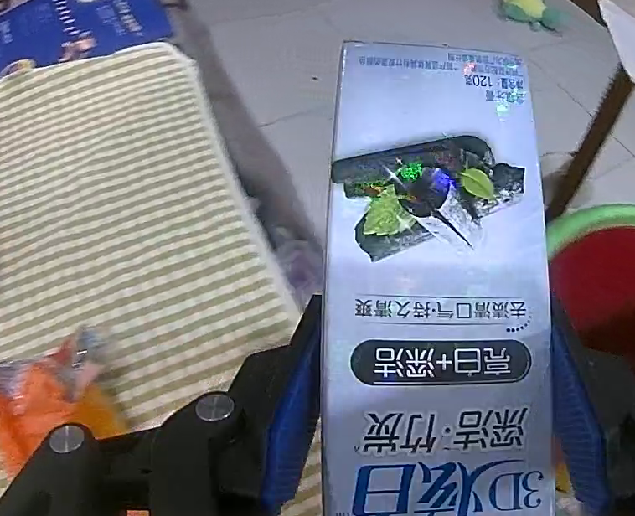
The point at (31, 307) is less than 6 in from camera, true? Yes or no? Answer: no
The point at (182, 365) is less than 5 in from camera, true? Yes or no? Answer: no
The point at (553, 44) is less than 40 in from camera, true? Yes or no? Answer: no
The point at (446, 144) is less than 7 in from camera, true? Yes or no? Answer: yes
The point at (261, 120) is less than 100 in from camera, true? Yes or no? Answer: yes
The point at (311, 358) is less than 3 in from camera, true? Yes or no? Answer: no
